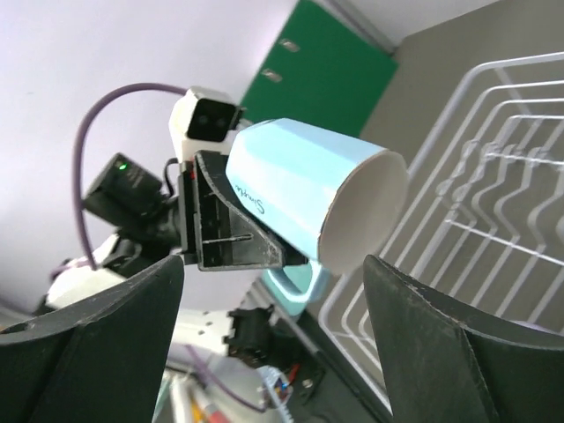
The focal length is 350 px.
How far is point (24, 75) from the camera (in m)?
0.677
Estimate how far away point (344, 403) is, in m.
0.513
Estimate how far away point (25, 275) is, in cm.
74.2
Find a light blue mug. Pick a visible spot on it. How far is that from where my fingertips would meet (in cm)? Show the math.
Where the fingertips would meet: pixel (273, 261), depth ≈ 14.9 cm
Light blue mug: pixel (326, 189), depth ≈ 17.0 cm
Ahead = object depth - fingertip depth = 17.0 - 14.9 = 2.1 cm
Right of the fingertips ≈ 2.6 cm
Down from the fingertips ≈ -3.3 cm
Straight-line distance = sqrt(ahead^2 + right^2 + down^2) = sqrt(2.1^2 + 2.6^2 + (-3.3)^2) = 4.7 cm
